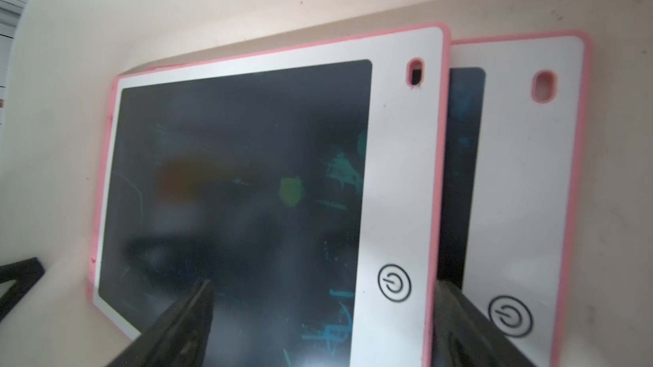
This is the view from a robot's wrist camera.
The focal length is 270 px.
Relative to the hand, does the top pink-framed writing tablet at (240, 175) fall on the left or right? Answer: left
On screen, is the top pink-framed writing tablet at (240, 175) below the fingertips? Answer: no
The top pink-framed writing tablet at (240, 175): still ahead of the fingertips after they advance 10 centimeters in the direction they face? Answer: no
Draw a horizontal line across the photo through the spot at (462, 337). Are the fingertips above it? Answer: yes
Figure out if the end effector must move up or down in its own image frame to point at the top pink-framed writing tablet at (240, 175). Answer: up
